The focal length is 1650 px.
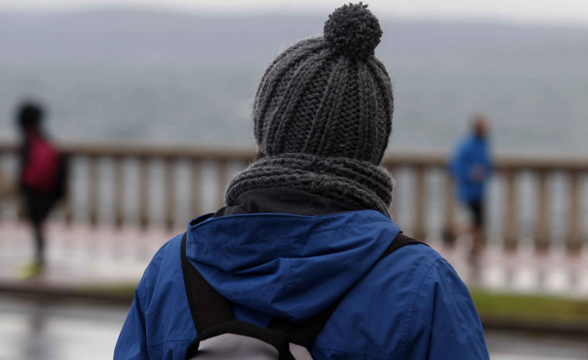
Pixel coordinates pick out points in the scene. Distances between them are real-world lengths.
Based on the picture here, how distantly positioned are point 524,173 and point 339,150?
18.6m

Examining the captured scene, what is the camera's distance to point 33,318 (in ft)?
54.6

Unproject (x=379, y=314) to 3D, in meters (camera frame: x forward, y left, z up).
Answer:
(3.07, -0.16, -0.25)

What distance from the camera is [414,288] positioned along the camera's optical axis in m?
3.06

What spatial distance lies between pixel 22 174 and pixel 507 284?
5.83m

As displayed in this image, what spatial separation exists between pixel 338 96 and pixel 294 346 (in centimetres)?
57

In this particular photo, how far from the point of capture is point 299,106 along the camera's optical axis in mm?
3406

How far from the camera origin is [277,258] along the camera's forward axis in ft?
10.4

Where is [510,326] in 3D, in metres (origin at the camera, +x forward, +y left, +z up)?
(15.73, -2.07, -1.40)

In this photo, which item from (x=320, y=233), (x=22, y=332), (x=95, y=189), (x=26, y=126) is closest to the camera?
(x=320, y=233)

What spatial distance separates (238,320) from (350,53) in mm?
673

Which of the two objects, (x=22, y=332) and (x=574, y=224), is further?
(x=574, y=224)

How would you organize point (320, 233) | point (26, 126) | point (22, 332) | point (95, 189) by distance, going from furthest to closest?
point (95, 189) → point (26, 126) → point (22, 332) → point (320, 233)

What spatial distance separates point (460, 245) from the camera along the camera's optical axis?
2252cm

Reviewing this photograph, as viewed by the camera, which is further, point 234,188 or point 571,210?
point 571,210

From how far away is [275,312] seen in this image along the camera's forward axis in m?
3.11

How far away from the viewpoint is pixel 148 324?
3529mm

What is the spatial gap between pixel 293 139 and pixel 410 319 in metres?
0.56

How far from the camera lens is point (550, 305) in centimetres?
1611

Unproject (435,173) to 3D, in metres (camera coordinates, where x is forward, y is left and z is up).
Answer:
(22.72, -1.95, 0.09)

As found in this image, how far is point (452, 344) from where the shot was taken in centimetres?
306

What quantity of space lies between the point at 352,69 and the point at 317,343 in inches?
25.9

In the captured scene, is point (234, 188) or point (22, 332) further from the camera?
point (22, 332)
